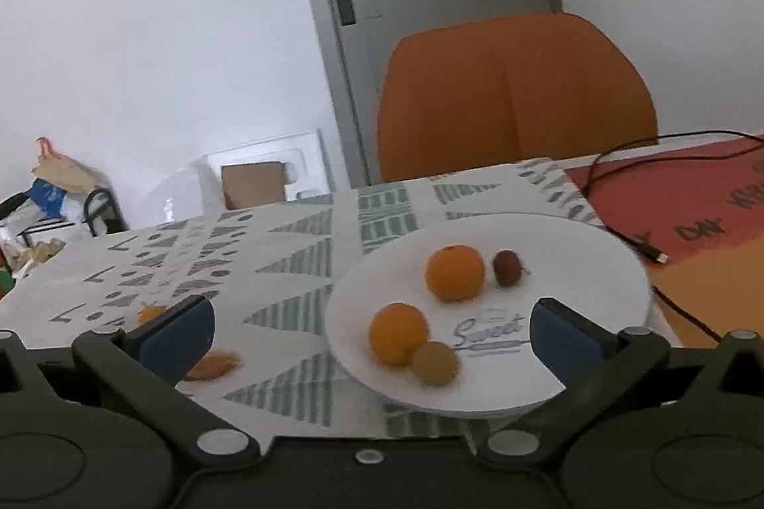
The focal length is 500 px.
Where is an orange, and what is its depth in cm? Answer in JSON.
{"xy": [397, 328], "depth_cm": 28.4}
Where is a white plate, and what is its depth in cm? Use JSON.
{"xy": [581, 265], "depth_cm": 32.0}
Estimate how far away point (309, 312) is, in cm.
37.2
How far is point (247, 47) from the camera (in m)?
1.714
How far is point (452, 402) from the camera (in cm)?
23.1
